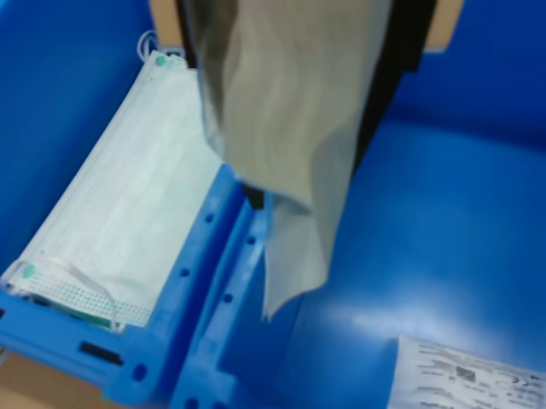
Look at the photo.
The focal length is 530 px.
Query: Please report the distance between the lens and the end bin located at (444, 256). Answer in m.
Result: 0.284m
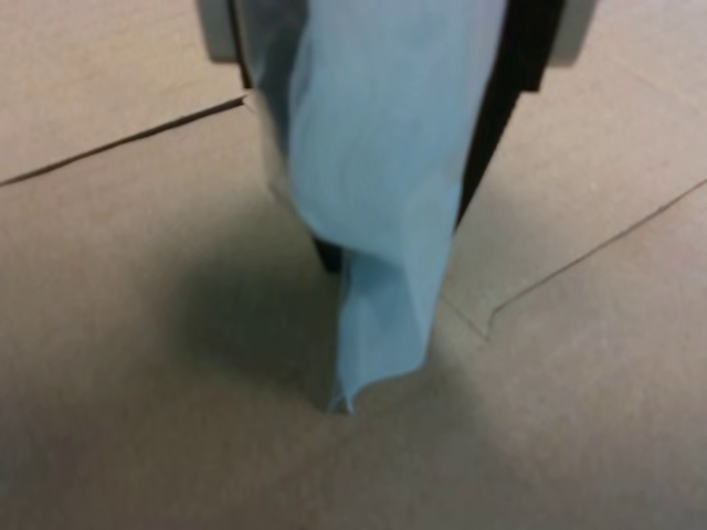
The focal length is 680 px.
Query: Please report the distance between the lens and point (337, 372). Answer in m.
Result: 0.102m
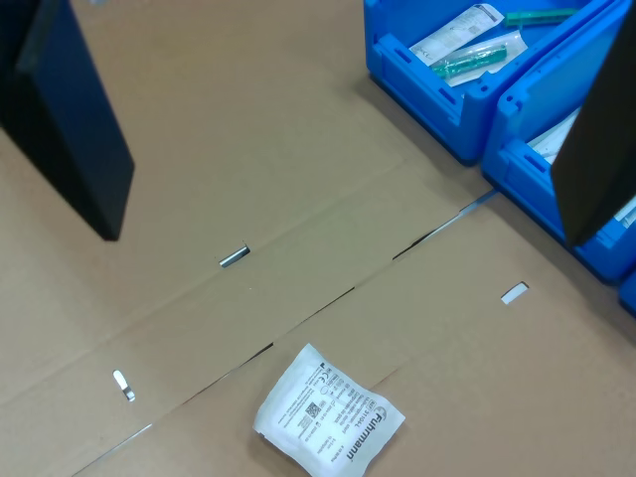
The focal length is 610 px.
Query: Please report the distance between the lens and the cotton packet located at (329, 411). Answer in m.
Result: 0.413m
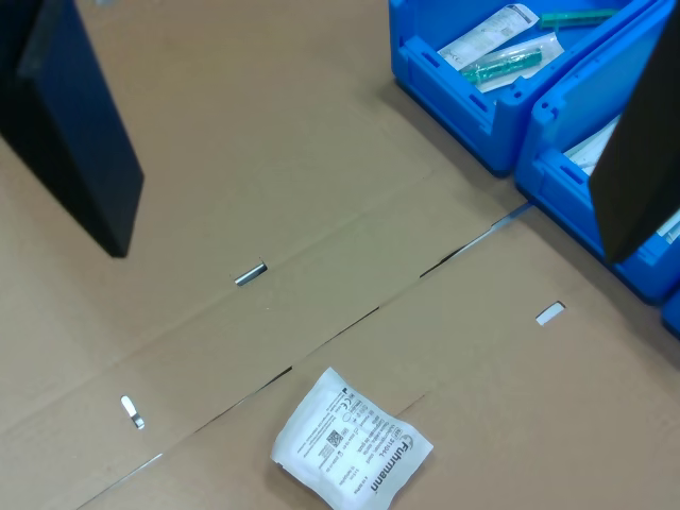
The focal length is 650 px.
Query: Please report the distance between the lens and the packet located at (351, 435). Answer in m.
Result: 0.416m
